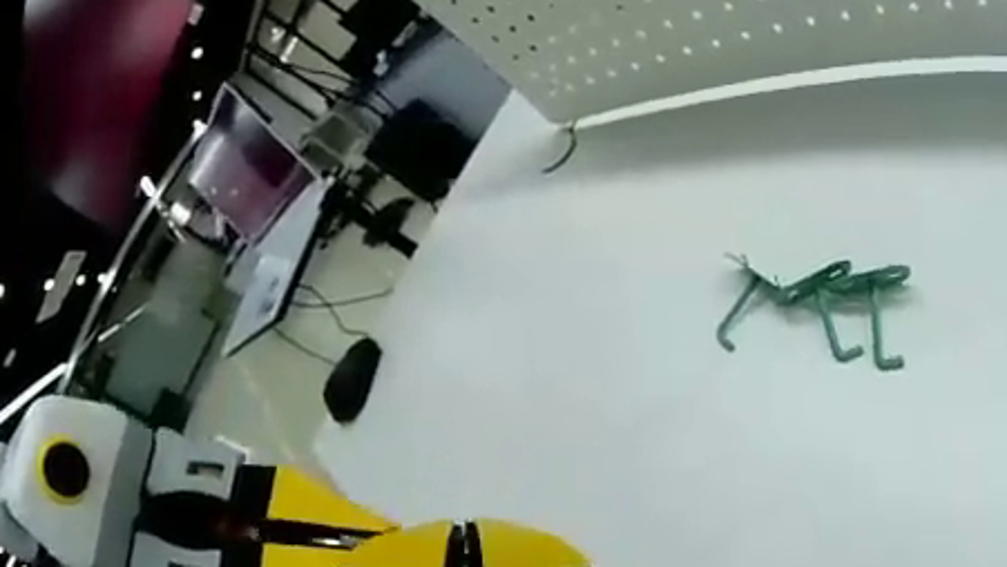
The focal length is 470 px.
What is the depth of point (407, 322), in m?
0.512
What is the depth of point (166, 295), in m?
5.382
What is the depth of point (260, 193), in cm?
78.7
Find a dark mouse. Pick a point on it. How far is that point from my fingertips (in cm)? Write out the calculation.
Where the fingertips would meet: pixel (503, 494), depth: about 12.8 cm
Dark mouse: pixel (349, 385), depth: about 48.8 cm
Ahead = object depth - fingertip depth = 48.8 - 12.8 = 36.0 cm
Right of the fingertips: about -13.3 cm
Down from the fingertips: about 3.3 cm
Distance = sqrt(ahead^2 + right^2 + down^2) = sqrt(36.0^2 + (-13.3)^2 + 3.3^2) = 38.5 cm
